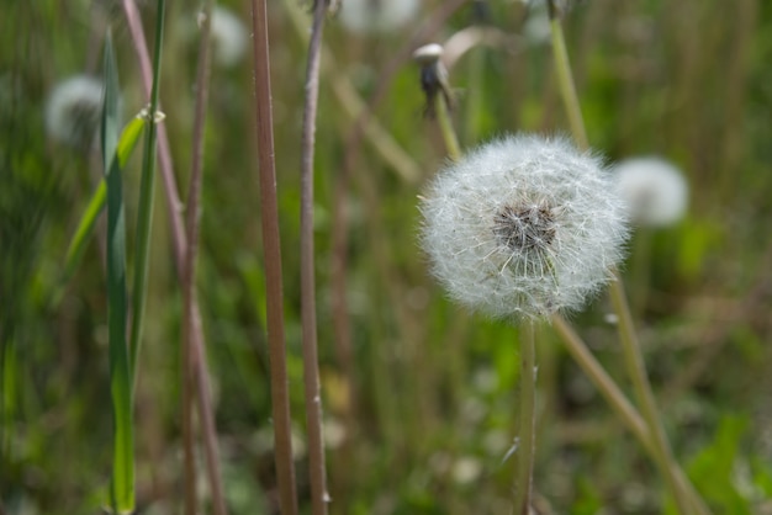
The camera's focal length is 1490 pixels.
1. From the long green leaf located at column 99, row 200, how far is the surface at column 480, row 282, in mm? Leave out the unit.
104
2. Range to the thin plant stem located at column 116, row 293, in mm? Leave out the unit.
328
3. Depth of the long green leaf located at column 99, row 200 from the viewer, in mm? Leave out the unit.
362
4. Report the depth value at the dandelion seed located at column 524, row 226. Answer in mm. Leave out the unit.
314
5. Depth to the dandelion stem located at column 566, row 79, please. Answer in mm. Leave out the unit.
358
